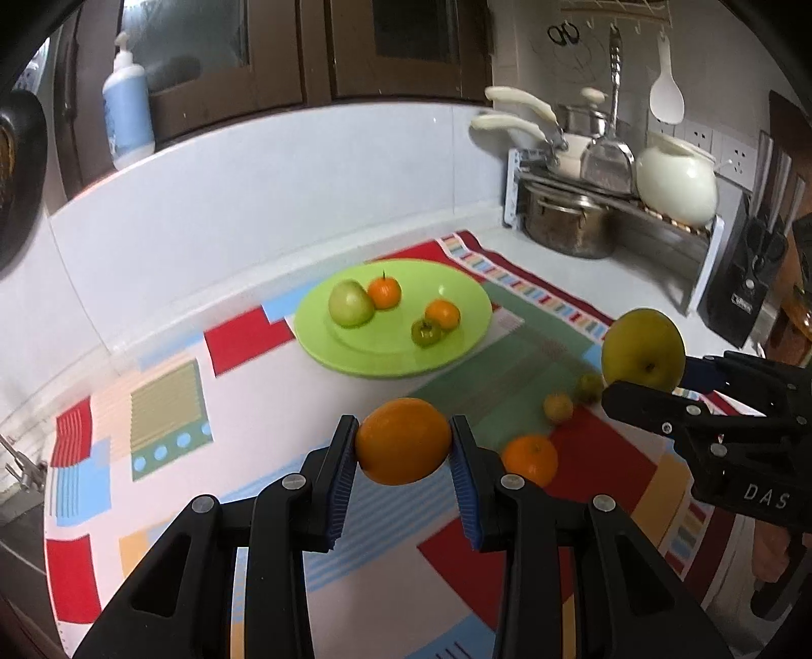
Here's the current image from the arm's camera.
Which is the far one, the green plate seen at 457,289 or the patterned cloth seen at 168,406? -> The green plate
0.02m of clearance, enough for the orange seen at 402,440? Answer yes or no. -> No
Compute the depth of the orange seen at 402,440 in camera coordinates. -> Approx. 10.1cm
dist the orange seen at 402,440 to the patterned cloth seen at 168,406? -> Approx. 30.8cm
